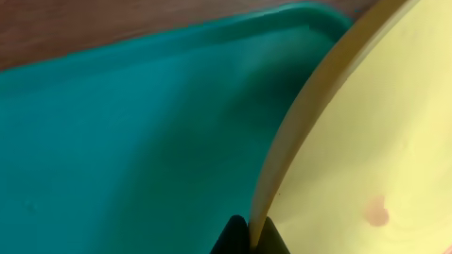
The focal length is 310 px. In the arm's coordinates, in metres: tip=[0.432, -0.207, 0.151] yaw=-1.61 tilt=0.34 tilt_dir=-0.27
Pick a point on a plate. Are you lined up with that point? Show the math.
Plate: at (419, 131)
Where the gripper would land: (234, 142)
Offset right in the image: about 0.054 m
Offset up in the image: about 0.031 m
Image right, in the arm's axes = (cos(yaw), sin(yaw)) = (cos(-1.61), sin(-1.61)) = (-0.039, -0.999)
Image up, in the arm's axes = (-sin(yaw), cos(yaw)) = (0.999, -0.039)
Move = offset right * image right + offset up * image up = 0.054 * (-0.039, -0.999) + 0.031 * (0.999, -0.039) = (0.029, -0.055) m
Goal = tip + move = (0.432, -0.207) + (0.029, -0.055) = (0.461, -0.262) m
Length of the move = sqrt(0.029^2 + (-0.055)^2) = 0.062 m
Lined up (within 0.02 m)? 0.062 >= 0.02, so no
